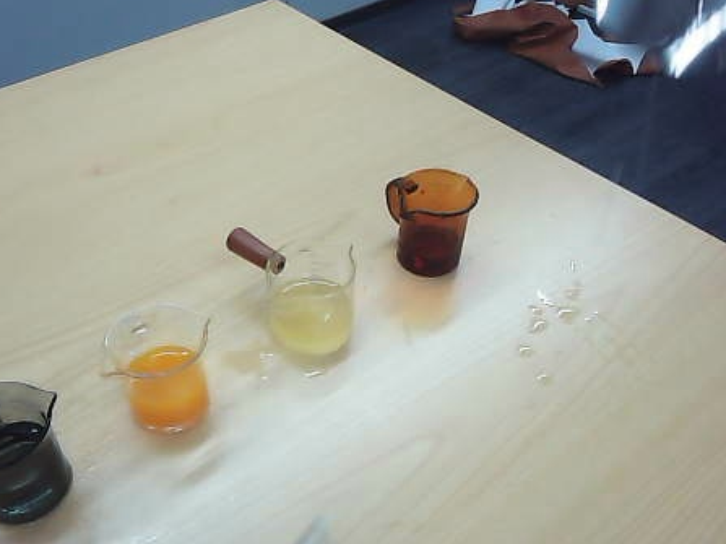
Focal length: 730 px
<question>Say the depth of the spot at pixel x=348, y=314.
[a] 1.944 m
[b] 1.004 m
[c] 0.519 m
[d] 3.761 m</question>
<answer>c</answer>
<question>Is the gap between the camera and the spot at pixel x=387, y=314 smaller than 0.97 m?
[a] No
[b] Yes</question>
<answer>b</answer>
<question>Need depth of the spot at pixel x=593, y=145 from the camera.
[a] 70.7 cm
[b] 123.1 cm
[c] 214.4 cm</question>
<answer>c</answer>
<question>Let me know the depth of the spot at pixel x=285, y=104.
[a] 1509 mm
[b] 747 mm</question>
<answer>b</answer>
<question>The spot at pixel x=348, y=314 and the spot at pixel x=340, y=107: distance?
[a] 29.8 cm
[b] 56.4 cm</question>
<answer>a</answer>
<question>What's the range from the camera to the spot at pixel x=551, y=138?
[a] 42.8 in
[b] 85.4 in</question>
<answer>b</answer>
